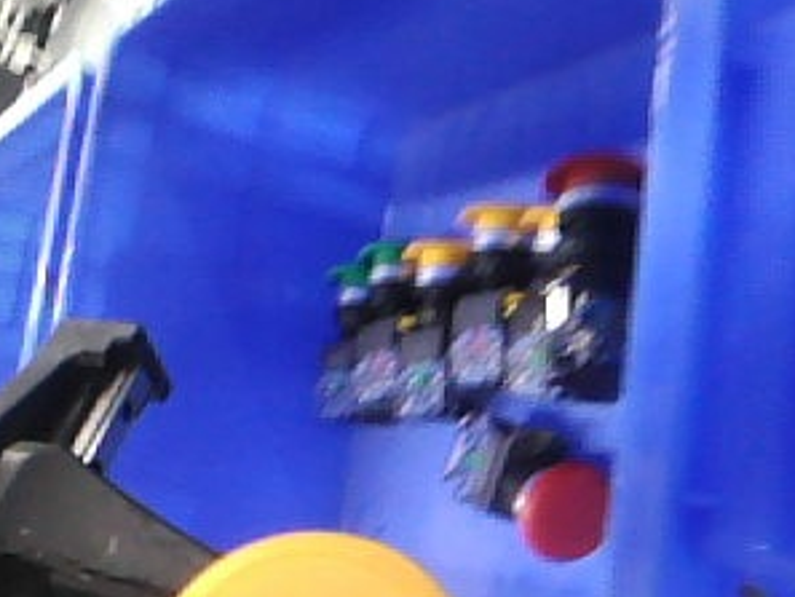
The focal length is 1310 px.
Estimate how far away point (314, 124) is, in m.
0.65
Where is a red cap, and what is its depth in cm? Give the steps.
Pixel: (560, 504)
Endpoints: (562, 464), (562, 560)
Size in pixels = 560 - 464 = 96 px
True size ≈ 3.5 cm
Depth = focal length × true size / size in pixels = 1310 × 3.5 / 96 = 47.8 cm
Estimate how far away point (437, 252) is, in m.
0.57
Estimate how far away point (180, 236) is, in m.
0.63
